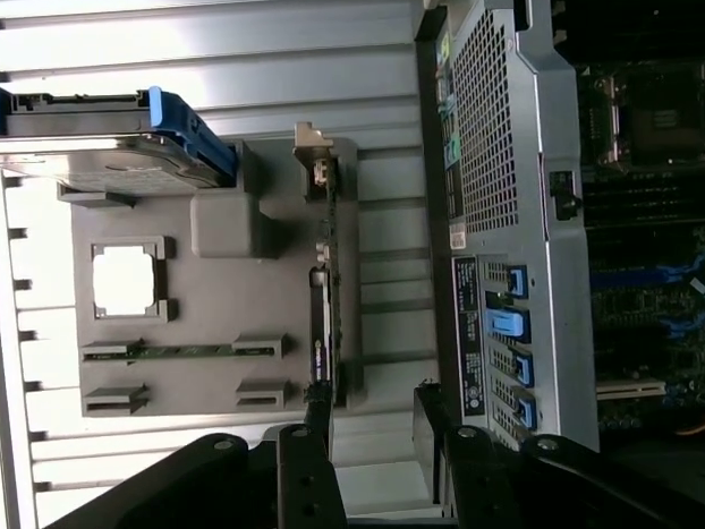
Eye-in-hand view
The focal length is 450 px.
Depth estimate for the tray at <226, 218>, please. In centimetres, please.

19.9 cm

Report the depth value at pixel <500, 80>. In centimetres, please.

21.6 cm

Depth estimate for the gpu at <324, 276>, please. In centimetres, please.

27.0 cm

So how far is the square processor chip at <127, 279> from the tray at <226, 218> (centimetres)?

16.5 cm

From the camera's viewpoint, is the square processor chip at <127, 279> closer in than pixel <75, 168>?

No

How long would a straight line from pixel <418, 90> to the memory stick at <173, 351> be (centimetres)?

26.3 cm

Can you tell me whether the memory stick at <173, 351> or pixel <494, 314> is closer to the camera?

Pixel <494, 314>

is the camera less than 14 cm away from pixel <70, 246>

No

